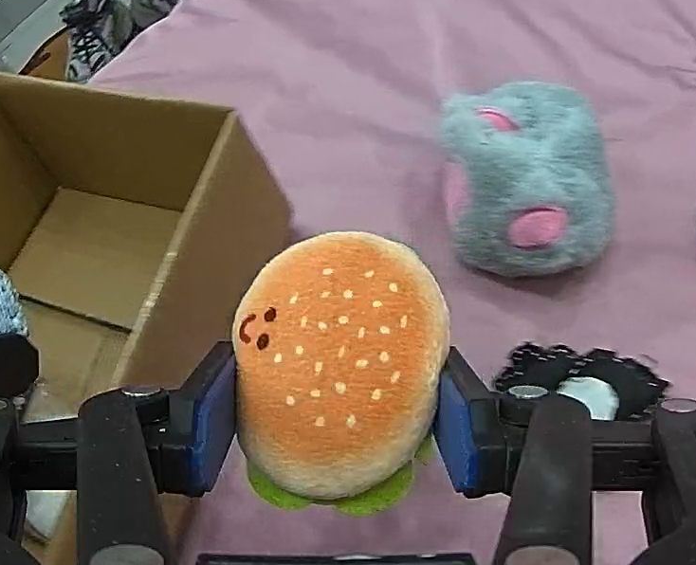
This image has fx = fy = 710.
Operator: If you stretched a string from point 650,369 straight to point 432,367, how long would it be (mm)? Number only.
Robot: 185
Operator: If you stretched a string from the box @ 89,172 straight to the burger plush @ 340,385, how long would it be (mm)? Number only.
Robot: 279
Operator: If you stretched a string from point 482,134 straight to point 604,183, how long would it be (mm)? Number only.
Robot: 57
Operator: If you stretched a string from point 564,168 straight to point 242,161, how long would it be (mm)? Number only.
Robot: 129
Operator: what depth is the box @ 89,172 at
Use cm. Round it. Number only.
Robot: 36
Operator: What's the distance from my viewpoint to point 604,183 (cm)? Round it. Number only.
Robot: 29
